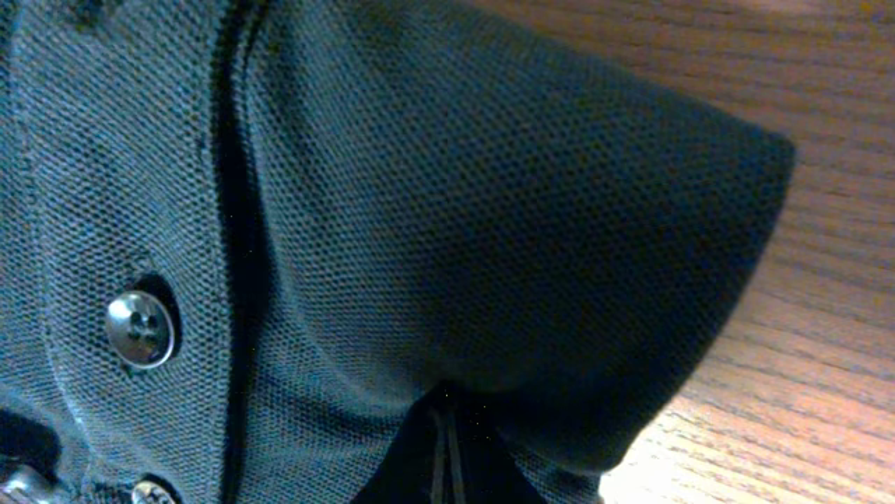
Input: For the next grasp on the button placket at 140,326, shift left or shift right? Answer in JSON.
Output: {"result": "left"}
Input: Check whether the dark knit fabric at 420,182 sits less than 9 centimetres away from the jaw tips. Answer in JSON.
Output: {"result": true}
